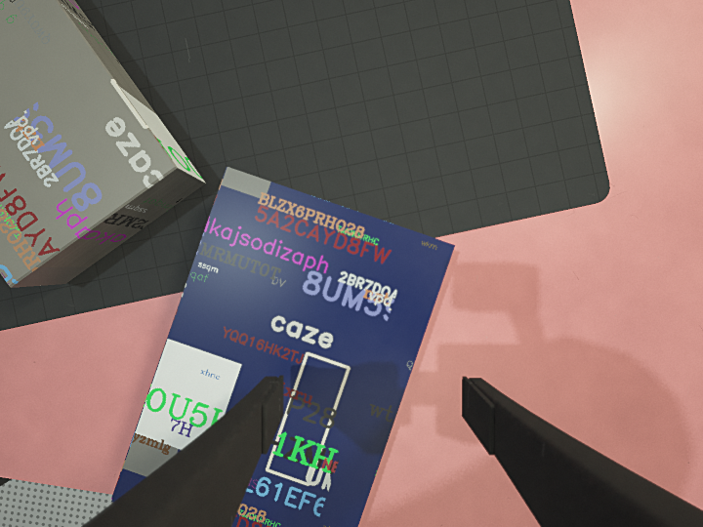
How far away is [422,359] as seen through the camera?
0.164 m

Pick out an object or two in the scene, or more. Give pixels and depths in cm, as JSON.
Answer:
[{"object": "book", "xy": [305, 326], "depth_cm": 13.4}]

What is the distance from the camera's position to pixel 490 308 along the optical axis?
16.4 centimetres

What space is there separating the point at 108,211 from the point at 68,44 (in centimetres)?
8.8

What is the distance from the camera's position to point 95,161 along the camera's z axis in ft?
0.446

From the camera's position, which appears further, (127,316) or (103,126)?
(127,316)

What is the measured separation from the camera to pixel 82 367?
164mm

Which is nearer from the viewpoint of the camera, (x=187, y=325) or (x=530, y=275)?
(x=187, y=325)

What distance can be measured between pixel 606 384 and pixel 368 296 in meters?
0.161

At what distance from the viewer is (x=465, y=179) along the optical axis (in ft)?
0.536

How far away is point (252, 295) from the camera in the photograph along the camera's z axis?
0.135 meters

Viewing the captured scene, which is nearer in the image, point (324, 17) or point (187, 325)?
point (187, 325)

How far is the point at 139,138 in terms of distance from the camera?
0.136 metres

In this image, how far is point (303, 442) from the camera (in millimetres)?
134

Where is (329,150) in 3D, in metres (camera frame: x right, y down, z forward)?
(-0.013, -0.069, 0.164)

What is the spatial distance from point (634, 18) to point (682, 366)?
216 millimetres

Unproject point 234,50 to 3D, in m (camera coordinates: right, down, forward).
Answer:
(-0.072, -0.131, 0.164)

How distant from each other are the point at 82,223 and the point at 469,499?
0.267 metres
